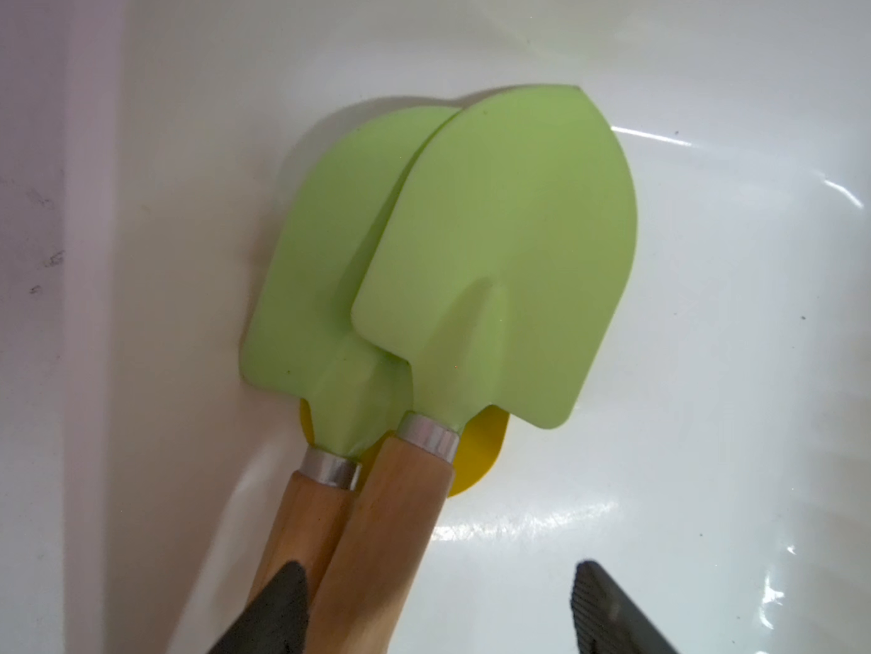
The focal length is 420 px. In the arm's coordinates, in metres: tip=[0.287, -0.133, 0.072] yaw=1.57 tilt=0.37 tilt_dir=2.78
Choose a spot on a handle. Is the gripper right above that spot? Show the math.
Handle: pixel (388, 530)
Going straight down, the gripper lands at: (429, 539)
Gap right in the picture ~ -0.011 m
Gap up in the picture ~ 0.004 m
Picture right, in the arm's axes = (cos(yaw), sin(yaw)) = (cos(1.57), sin(1.57)) = (0.001, 1.000)
Picture up, in the arm's axes = (-sin(yaw), cos(yaw)) = (-1.000, 0.001)
Move = gap right * picture right + gap up * picture up = -0.011 * (0.001, 1.000) + 0.004 * (-1.000, 0.001) = (-0.004, -0.011) m
Goal = tip + move = (0.287, -0.133) + (-0.004, -0.011) = (0.283, -0.144) m
Length of the move = sqrt((-0.004)**2 + (-0.011)**2) = 0.012 m
Lined up (within 0.02 m)? 0.012 < 0.02, so yes
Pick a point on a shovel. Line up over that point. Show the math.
Shovel: pixel (497, 273)
Going straight down, the gripper lands at: (429, 539)
Gap right in the picture ~ 0.022 m
Gap up in the picture ~ 0.067 m
Picture right, in the arm's axes = (cos(yaw), sin(yaw)) = (cos(1.57), sin(1.57)) = (0.001, 1.000)
Picture up, in the arm's axes = (-sin(yaw), cos(yaw)) = (-1.000, 0.001)
Move = gap right * picture right + gap up * picture up = 0.022 * (0.001, 1.000) + 0.067 * (-1.000, 0.001) = (-0.067, 0.022) m
Goal = tip + move = (0.287, -0.133) + (-0.067, 0.022) = (0.220, -0.111) m
Length of the move = sqrt((-0.067)**2 + 0.022**2) = 0.071 m
Already lined up (within 0.02 m)? 0.071 >= 0.02, so no
